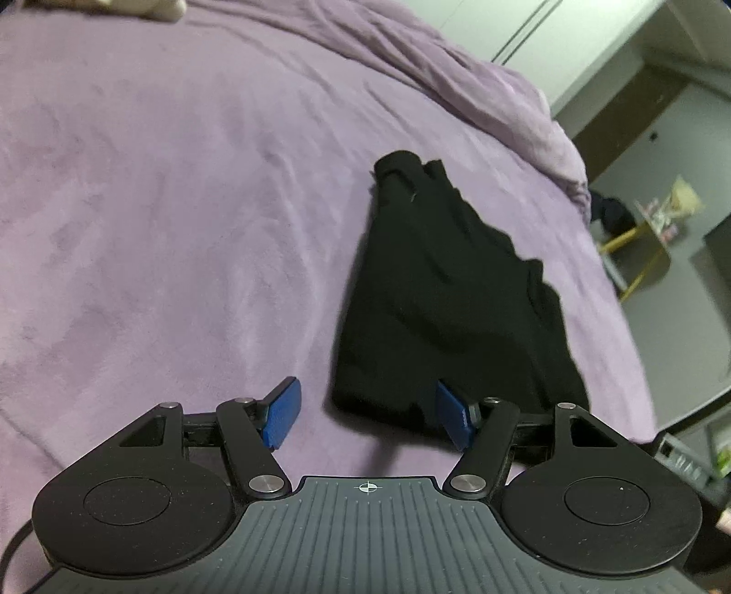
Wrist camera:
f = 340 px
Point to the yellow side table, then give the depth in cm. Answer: x=649, y=246, 167.7 centimetres
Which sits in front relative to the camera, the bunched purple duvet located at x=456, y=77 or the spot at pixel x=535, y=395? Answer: The spot at pixel x=535, y=395
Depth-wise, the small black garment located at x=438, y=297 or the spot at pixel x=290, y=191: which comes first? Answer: The small black garment located at x=438, y=297
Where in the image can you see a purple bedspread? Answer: x=183, y=206
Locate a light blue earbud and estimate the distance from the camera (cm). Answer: No light blue earbud in view, so I can't say.
